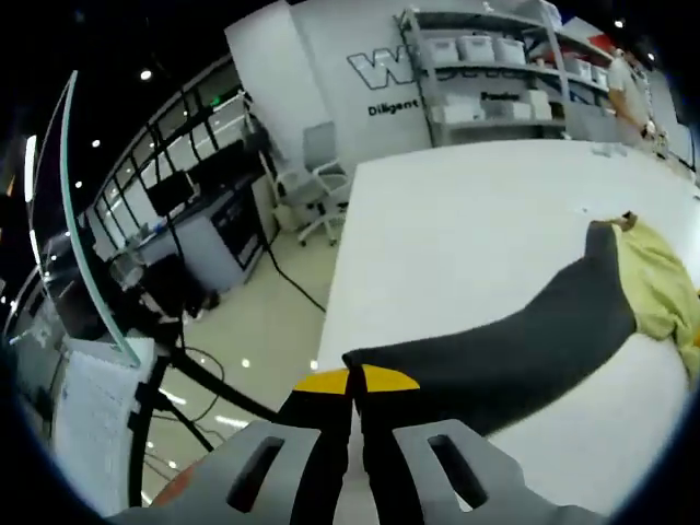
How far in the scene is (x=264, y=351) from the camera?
1.27 meters

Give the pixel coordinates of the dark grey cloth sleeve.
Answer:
(514,345)

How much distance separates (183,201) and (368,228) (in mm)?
2388

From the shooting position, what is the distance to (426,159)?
689 mm

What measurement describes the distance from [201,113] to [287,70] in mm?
1751

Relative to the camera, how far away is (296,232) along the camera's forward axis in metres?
2.40

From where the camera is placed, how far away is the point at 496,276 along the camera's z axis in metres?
0.25

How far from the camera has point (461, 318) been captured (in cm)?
22.0

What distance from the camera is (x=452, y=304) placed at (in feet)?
0.78

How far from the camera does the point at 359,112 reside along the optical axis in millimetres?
2037

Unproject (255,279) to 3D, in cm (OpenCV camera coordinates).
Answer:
(-87.8, 16.1, 191.9)

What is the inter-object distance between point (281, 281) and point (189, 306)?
1.00m

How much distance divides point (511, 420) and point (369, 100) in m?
2.54

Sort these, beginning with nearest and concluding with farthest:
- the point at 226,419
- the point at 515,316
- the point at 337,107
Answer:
the point at 515,316 → the point at 226,419 → the point at 337,107

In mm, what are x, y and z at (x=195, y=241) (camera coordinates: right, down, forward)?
(-1235, -155, 1489)

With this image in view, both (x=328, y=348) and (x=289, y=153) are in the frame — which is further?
(x=289, y=153)

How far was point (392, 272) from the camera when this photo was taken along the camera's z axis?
310 millimetres

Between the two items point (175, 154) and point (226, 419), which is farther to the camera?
point (175, 154)
